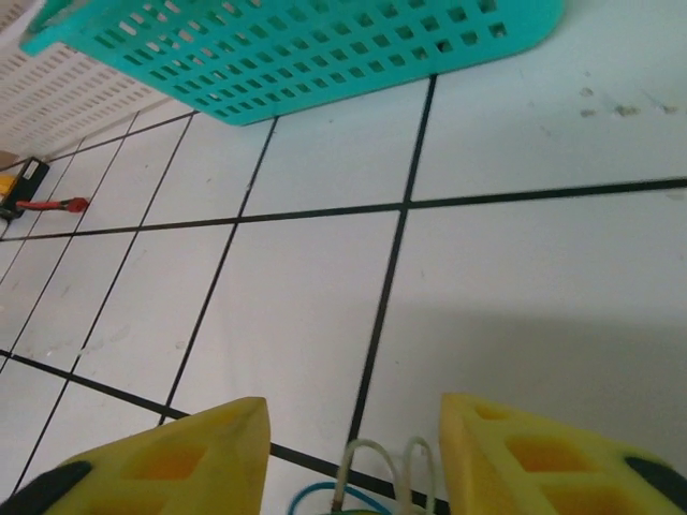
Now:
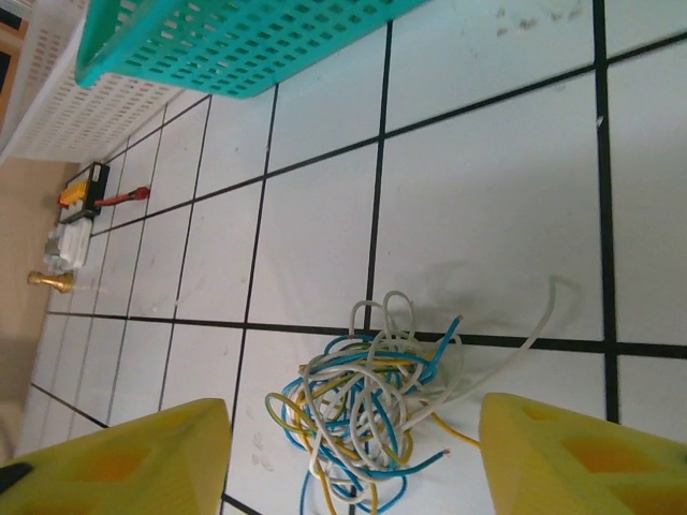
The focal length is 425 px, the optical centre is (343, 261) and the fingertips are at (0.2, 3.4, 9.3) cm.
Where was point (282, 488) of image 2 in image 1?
out of view
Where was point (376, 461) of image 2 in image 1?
out of view
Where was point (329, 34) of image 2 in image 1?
[359, 71]
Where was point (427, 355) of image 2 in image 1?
out of view
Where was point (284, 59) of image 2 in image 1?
[296, 88]
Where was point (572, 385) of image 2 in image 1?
out of view
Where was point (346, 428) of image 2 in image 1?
out of view
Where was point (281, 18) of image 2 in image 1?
[310, 34]
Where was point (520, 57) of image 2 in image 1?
[614, 147]
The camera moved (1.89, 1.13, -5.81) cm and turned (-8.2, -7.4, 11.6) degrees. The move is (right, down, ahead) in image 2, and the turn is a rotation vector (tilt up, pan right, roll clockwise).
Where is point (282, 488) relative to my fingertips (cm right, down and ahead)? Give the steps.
Match in image 1: out of view, so can't triangulate
Estimated depth ≈ 21.6 cm
Right of the camera = (x − centre x) × depth ÷ focal length = (282 − 343) × 21.6 ÷ 425 = -3.1 cm
Down from the camera = (y − centre y) × depth ÷ focal length = (488 − 261) × 21.6 ÷ 425 = 11.5 cm
Offset = (right, down, depth) − fingertips = (-3.1, 11.5, 21.6) − (0.2, 3.4, 9.3) = (-3.3, 8.1, 12.3) cm
Would closing now pinch that exact spot? no
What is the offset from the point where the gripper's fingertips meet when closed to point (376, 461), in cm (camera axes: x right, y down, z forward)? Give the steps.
Match in image 1: out of view, so can't triangulate
Estimated depth ≈ 16.2 cm
Right of the camera = (x − centre x) × depth ÷ focal length = (376 − 343) × 16.2 ÷ 425 = 1.3 cm
Down from the camera = (y − centre y) × depth ÷ focal length = (461 − 261) × 16.2 ÷ 425 = 7.6 cm
Offset = (right, down, depth) − fingertips = (1.3, 7.6, 16.2) − (0.2, 3.4, 9.3) = (1.1, 4.2, 6.9) cm
Would closing now pinch that exact spot? no
